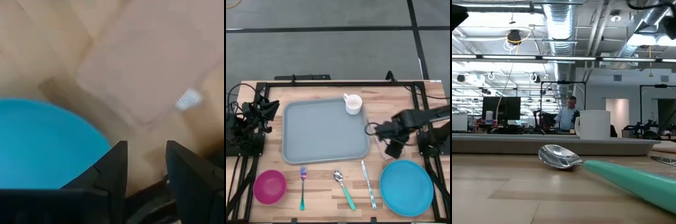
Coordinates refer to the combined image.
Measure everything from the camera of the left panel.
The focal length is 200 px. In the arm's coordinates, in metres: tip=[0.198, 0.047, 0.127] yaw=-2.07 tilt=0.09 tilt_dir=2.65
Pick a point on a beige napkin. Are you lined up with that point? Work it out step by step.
Beige napkin: pixel (177, 56)
Where the gripper would land: (137, 77)
Gap right in the picture ≈ 0.044 m
Gap up in the picture ≈ 0.024 m
Picture right, in the arm's axes = (cos(yaw), sin(yaw)) = (cos(-2.07), sin(-2.07)) = (-0.479, -0.878)
Picture up, in the arm's axes = (-sin(yaw), cos(yaw)) = (0.878, -0.479)
Move = gap right × picture right + gap up × picture up = 0.044 × (-0.479, -0.878) + 0.024 × (0.878, -0.479) = (0.000, -0.050) m
Goal = tip + move = (0.198, 0.047) + (0.000, -0.050) = (0.198, -0.003) m
Length of the move = √(0.000² + (-0.050)²) = 0.050 m
Lined up (within 0.02 m)? 0.050 ≥ 0.02, so no
